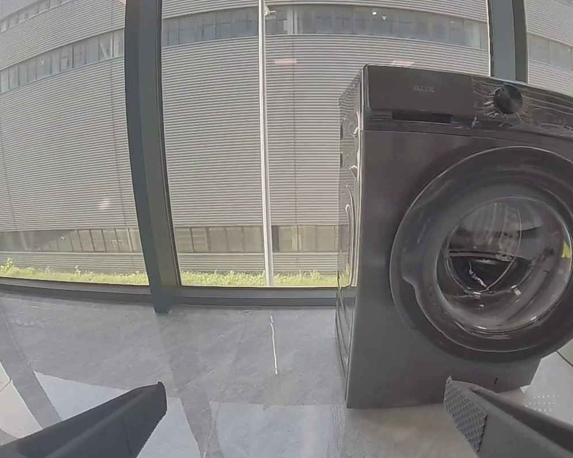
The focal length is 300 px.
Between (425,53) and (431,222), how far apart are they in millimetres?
881

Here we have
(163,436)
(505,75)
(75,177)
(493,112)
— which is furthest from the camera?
(75,177)

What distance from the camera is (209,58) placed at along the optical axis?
3.552 feet

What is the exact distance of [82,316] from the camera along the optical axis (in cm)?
118.8

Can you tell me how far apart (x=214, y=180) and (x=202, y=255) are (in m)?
0.348

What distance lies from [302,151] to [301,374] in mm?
816

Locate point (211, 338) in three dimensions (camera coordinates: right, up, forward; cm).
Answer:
(-28.5, -41.1, 107.2)

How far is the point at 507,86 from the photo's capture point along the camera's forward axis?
1.531 feet

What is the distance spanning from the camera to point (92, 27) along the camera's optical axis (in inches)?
40.72

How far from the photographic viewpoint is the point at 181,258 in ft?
4.370

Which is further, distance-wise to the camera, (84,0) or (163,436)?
(84,0)

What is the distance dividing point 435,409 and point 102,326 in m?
1.279

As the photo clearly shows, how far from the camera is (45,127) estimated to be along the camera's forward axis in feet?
3.863

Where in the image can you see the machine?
(473, 232)

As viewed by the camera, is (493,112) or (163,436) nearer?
(493,112)

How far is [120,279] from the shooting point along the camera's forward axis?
1384mm

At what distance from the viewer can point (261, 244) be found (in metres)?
1.289

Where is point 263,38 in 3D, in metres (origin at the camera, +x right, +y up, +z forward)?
(-0.094, 0.741, 1.041)
